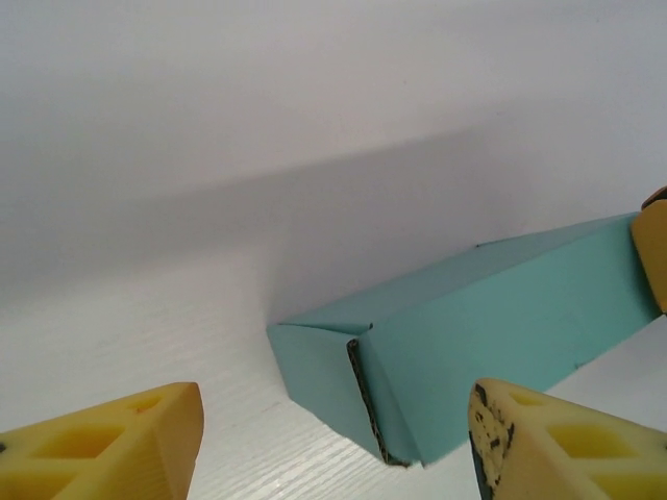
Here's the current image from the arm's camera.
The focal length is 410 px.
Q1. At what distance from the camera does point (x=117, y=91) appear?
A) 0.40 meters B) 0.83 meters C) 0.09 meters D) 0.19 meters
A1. D

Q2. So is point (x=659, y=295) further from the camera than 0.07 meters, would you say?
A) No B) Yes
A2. B

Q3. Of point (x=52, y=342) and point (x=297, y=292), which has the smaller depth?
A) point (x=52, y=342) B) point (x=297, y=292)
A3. A

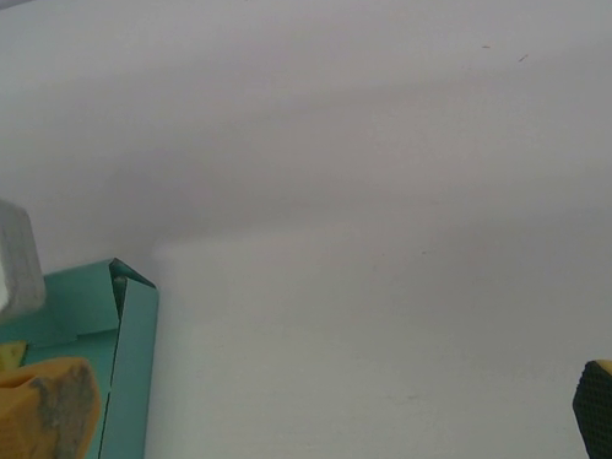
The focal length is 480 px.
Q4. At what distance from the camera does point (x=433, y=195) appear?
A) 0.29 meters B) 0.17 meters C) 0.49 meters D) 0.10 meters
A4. A

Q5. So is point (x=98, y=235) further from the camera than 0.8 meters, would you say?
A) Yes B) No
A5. B

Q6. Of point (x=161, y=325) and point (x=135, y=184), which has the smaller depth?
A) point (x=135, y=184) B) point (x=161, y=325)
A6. B

